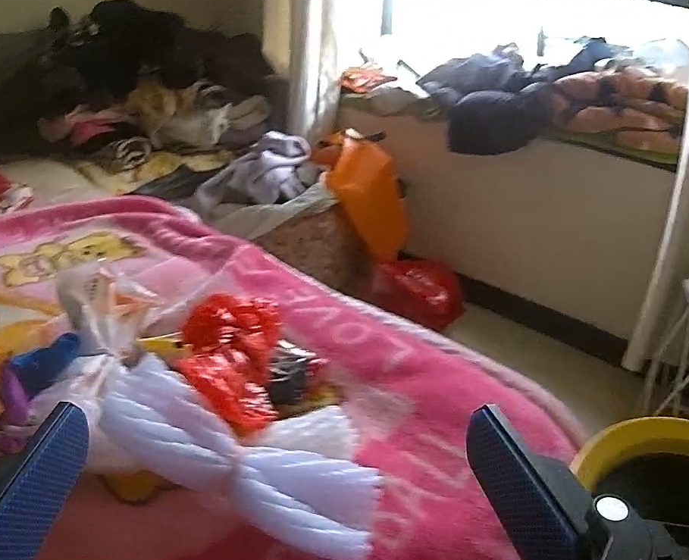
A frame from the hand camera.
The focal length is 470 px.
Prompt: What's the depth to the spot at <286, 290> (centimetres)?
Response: It's about 48.4 cm away.

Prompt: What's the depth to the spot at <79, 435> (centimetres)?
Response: It's about 9.9 cm away.

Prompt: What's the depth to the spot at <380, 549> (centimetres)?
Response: It's about 22.2 cm away.

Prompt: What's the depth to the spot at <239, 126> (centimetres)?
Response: It's about 179.7 cm away.

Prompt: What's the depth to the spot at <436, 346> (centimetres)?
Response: It's about 43.5 cm away.

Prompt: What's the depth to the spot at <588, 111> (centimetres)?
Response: It's about 123.2 cm away.

